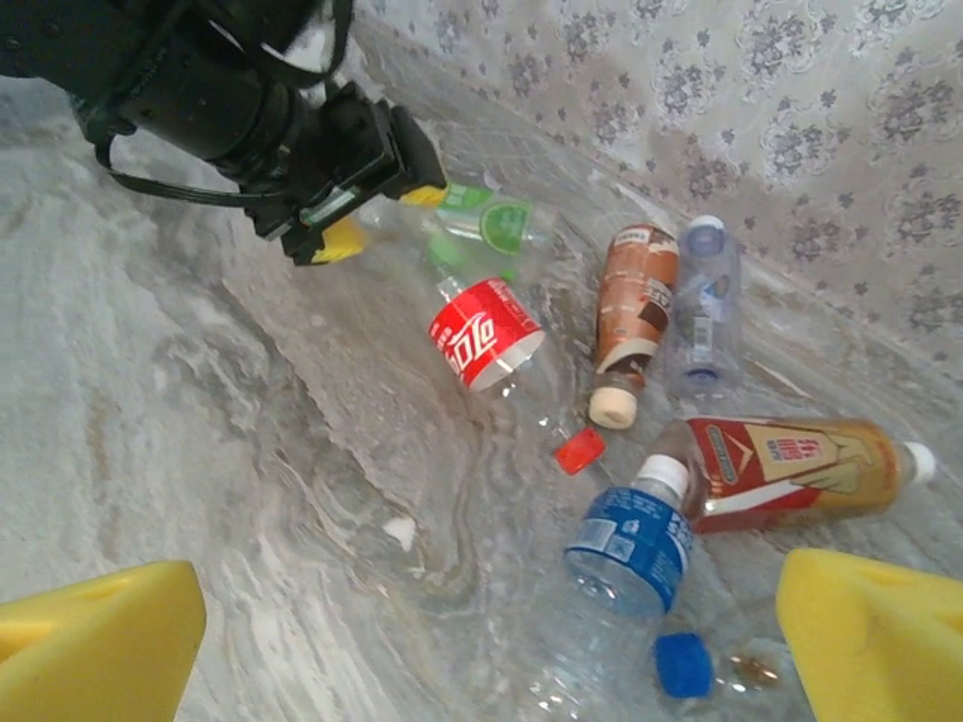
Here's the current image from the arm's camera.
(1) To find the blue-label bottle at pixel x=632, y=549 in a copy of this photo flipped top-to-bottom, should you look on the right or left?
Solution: Right.
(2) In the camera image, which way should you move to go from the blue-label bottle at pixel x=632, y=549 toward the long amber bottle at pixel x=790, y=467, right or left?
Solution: Right.
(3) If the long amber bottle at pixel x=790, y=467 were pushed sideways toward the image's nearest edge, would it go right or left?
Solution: Right.
